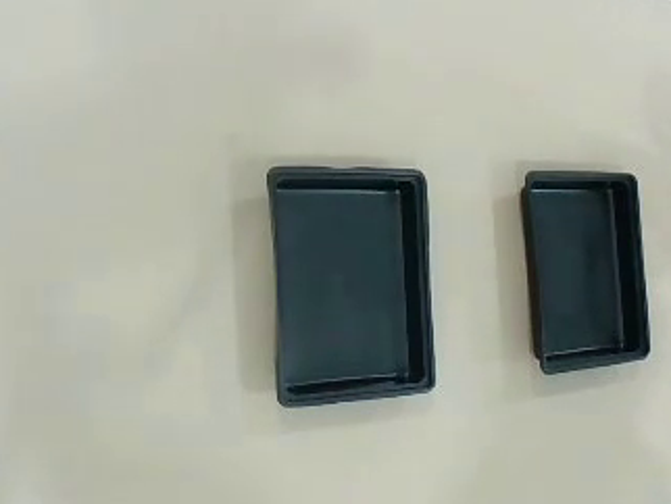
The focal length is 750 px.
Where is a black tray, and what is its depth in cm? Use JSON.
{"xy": [349, 228], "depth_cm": 63.0}
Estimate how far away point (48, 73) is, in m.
0.515
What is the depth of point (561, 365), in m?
0.694
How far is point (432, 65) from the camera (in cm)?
65.4
